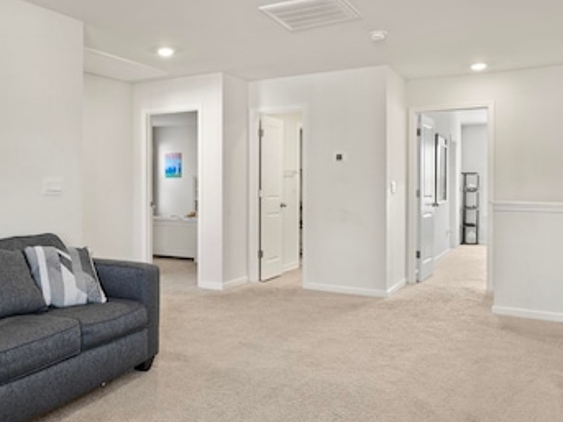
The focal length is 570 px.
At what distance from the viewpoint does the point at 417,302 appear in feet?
19.0

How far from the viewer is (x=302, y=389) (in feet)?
10.7

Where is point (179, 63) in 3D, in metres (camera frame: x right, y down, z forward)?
(-1.01, -1.46, 5.48)

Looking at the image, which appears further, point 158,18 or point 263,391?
point 158,18

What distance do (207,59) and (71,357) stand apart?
3.45 m

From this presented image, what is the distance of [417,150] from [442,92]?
0.69 meters

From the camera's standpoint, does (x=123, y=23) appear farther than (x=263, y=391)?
Yes

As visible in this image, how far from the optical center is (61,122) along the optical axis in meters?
3.89

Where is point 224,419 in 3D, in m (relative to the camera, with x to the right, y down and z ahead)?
(-0.29, 1.02, 2.82)

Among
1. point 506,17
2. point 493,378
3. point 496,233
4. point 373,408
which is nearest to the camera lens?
point 373,408

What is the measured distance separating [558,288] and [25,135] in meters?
4.44

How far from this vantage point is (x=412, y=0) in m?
3.91

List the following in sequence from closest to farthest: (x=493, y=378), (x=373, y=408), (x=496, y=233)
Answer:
(x=373, y=408)
(x=493, y=378)
(x=496, y=233)

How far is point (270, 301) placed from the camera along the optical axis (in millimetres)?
5598

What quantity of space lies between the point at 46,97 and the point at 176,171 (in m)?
5.46

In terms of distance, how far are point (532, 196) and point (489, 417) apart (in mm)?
3904

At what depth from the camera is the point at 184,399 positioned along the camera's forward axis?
3016 mm

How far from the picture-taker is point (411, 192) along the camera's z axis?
6.79m

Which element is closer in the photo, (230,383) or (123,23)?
(230,383)

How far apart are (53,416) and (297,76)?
4.58 metres

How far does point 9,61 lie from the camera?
3458 mm

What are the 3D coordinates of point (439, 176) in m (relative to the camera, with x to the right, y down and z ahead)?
(2.19, -0.50, 8.54)

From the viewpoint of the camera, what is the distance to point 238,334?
436 centimetres
